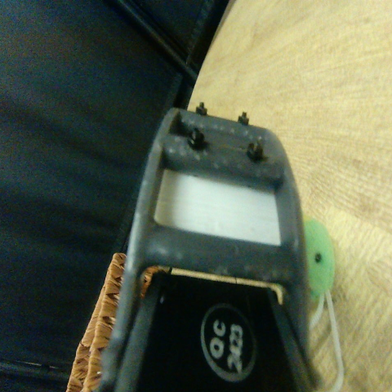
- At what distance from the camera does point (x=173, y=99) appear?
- 488 millimetres
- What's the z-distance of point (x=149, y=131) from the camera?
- 481 millimetres
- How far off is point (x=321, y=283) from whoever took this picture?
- 119 millimetres
